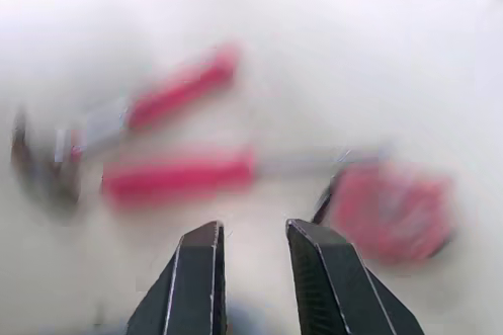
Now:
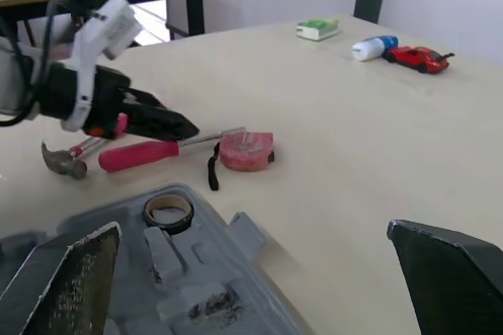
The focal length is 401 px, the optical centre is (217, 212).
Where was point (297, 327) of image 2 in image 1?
out of view
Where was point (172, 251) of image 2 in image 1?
out of view
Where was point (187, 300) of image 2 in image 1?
out of view
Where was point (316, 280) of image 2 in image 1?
out of view
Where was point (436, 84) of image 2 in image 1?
out of view
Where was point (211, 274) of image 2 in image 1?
out of view
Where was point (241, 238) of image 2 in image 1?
out of view
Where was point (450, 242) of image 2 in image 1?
on the gripper
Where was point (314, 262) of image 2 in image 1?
out of view
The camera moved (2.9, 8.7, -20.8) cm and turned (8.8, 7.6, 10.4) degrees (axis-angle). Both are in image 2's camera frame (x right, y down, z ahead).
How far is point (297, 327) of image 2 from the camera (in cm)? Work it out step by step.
Same point in image 1: out of view, so can't triangulate
Depth by eye ≈ 25.2 cm
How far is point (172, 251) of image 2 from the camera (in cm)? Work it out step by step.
Same point in image 1: out of view, so can't triangulate
Depth by eye ≈ 30.9 cm
